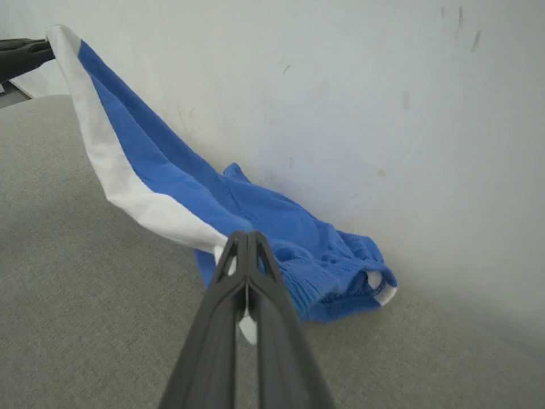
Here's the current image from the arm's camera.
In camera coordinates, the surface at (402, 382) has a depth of 0.23 m.
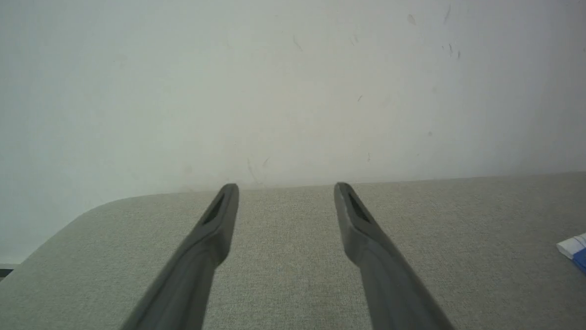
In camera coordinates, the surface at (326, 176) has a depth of 0.52 m.
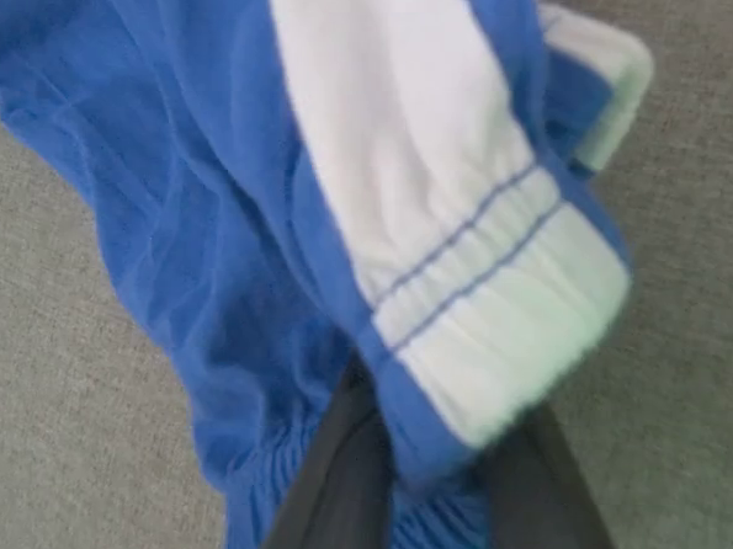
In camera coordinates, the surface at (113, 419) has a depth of 0.20 m.
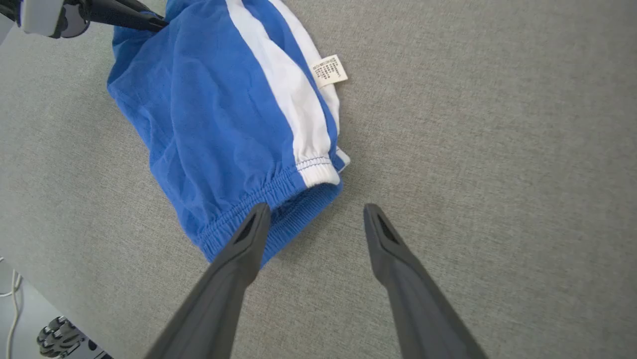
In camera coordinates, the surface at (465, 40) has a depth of 0.21 m.
